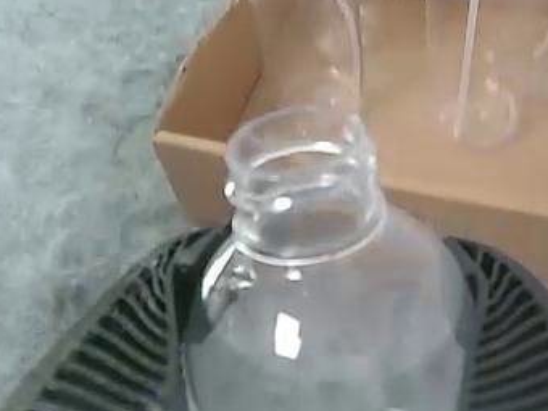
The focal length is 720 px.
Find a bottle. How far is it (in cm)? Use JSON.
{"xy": [326, 336], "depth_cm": 10.1}
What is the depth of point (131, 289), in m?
0.10
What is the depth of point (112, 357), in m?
0.09
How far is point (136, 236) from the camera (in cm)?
28.4
